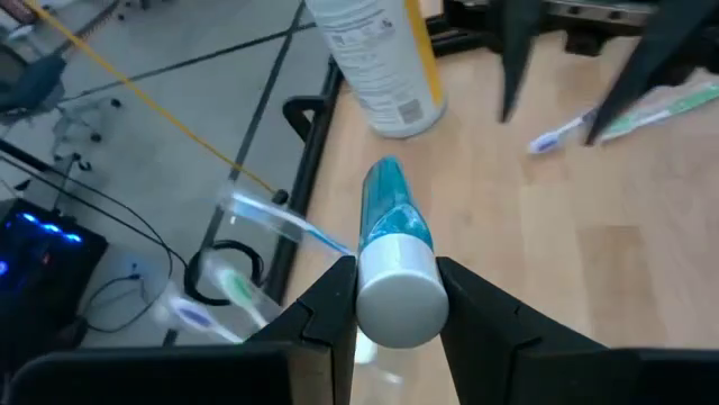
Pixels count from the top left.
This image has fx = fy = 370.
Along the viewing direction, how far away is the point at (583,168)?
About 35.5 centimetres from the camera.

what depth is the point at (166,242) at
Roughly 188.7 centimetres.

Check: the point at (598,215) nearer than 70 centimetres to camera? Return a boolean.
True

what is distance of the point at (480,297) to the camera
7.8 centimetres from the camera.

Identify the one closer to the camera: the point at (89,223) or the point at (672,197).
The point at (672,197) is nearer the lens.

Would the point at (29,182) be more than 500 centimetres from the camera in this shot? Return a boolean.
False

